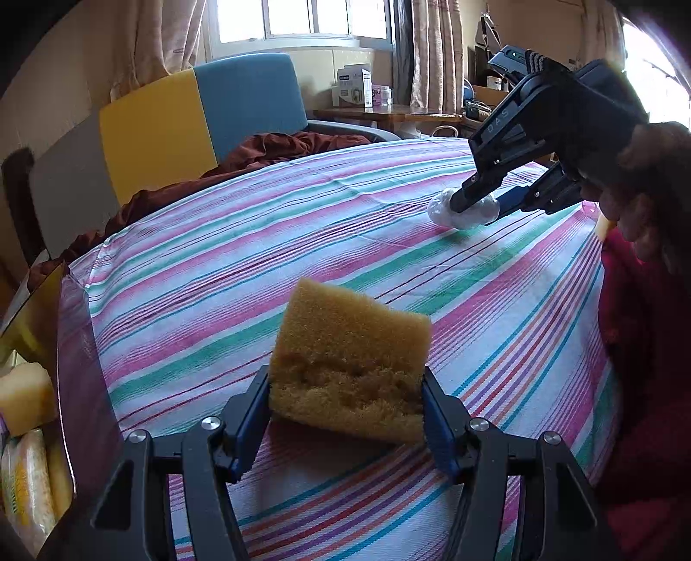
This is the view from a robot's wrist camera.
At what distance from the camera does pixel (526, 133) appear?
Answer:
about 10.6 centimetres
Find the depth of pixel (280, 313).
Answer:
about 16.6 centimetres
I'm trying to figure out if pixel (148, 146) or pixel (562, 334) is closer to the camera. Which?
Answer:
pixel (562, 334)
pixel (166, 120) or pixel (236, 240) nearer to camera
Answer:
pixel (236, 240)
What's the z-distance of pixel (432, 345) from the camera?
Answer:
about 14.0 centimetres
